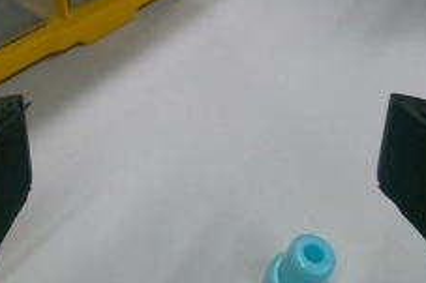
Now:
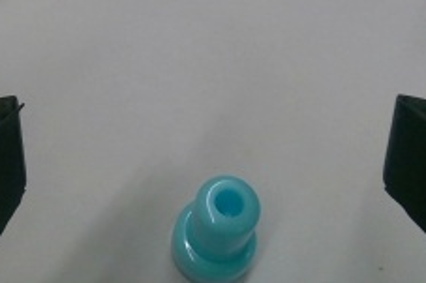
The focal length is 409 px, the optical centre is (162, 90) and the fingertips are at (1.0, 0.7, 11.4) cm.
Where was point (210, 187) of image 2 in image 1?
[299, 242]
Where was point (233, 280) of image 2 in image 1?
out of view
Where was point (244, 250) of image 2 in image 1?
out of view
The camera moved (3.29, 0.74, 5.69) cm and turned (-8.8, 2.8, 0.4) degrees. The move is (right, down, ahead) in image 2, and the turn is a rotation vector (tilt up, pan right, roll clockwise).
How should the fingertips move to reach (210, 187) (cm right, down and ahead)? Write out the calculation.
Match in image 1: (299, 242)
Lens distortion: small
Without the rotation = (299, 242) rotated by (8.8, -2.8, -0.4) degrees = (273, 171)
Disparity in x = 273 − 210 = 63 px
Pixels from centre = 273 − 162 = 111 px
Depth = (focal length × move right − pixels from centre × move ahead) / disparity = (409 × 3.29 − 111 × 5.69) / 63 = (1345.61 − 631.59) / 63 = 714.02 / 63 = 11.3 cm
Right of the camera = (x − centre x) × depth / focal length = (210 − 162) × 11.3 / 409 = 1.3 cm
Down from the camera = (y − centre y) × depth / focal length = (187 − 90) × 11.3 / 409 = 2.7 cm
Offset = (right, down, depth) − fingertips = (1.3, 2.7, 11.3) − (1.0, 0.7, 11.4) = (0.3, 2.0, -0.1) cm
Between the fingers? no
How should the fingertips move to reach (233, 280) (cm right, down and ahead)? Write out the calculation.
Match in image 1: out of view, so can't triangulate
Depth ≈ 12.7 cm
Right of the camera = (x − centre x) × depth / focal length = (233 − 162) × 12.7 / 409 = 2.2 cm
Down from the camera = (y − centre y) × depth / focal length = (280 − 90) × 12.7 / 409 = 5.9 cm
Offset = (right, down, depth) − fingertips = (2.2, 5.9, 12.7) − (1.0, 0.7, 11.4) = (1.2, 5.2, 1.3) cm
Between the fingers? no
